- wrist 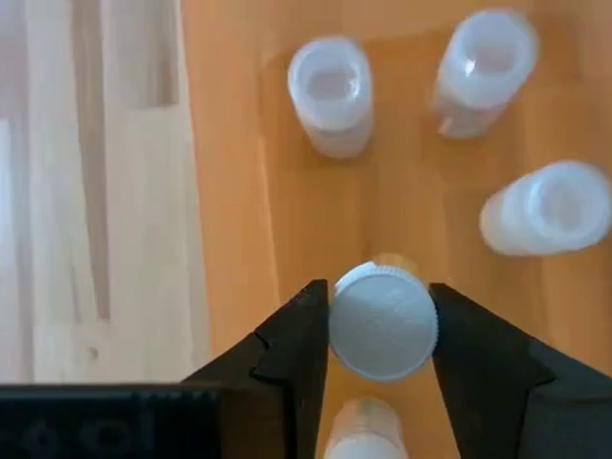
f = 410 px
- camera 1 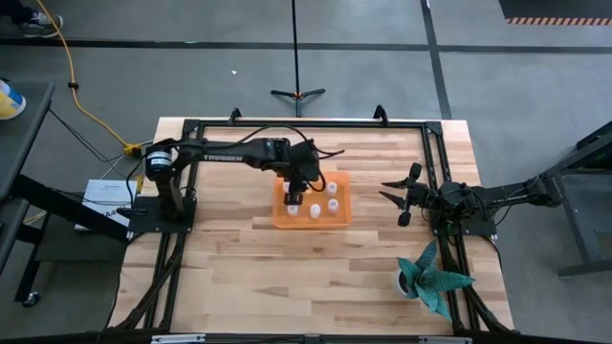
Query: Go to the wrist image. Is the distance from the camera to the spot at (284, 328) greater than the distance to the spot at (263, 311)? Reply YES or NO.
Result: NO.
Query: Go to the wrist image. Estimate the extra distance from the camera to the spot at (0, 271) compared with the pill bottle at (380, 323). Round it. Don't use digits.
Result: Fourteen centimetres.
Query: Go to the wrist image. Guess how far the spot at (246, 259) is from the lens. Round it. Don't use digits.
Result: Twenty-two centimetres.
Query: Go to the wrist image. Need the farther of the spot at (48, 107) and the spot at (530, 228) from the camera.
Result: The spot at (48, 107).
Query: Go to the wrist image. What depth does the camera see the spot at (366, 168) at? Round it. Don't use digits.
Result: Twenty-one centimetres.
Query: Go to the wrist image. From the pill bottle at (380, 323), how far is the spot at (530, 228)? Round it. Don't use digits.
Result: Eight centimetres.
